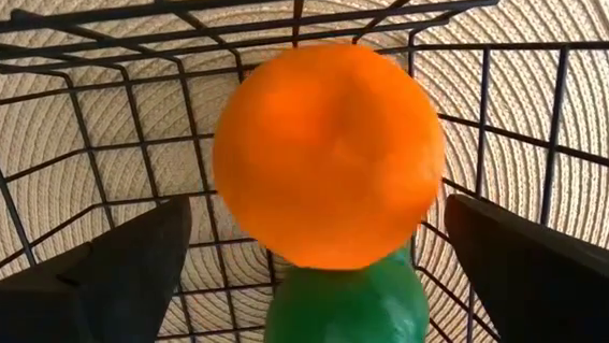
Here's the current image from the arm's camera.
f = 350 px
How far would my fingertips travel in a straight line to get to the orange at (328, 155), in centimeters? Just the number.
1.7

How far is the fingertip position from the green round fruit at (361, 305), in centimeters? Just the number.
4.4

